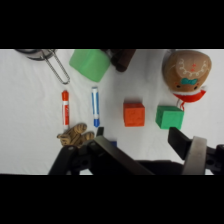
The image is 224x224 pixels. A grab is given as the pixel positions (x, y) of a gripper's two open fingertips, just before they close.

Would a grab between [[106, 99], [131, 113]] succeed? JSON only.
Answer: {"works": false, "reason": "finger_hits_object"}

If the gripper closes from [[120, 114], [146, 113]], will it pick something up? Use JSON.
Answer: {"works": true}

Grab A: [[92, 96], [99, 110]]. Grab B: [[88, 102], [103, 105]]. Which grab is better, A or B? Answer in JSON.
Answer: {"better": "B", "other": "too_narrow"}

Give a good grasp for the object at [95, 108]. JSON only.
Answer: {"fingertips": [[89, 107], [102, 107]]}

